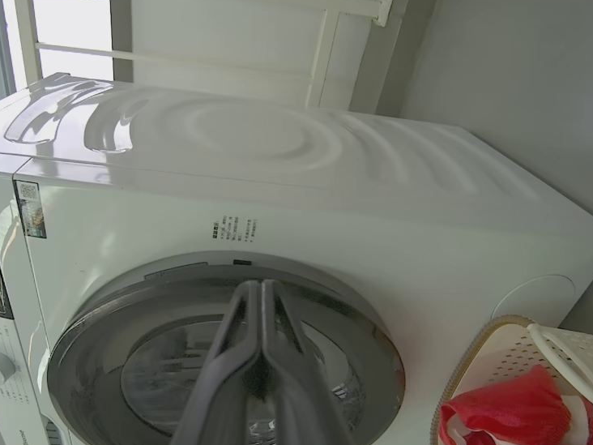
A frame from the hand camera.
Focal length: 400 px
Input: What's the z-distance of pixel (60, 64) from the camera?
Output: about 1080 mm
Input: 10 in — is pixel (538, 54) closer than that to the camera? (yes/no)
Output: no
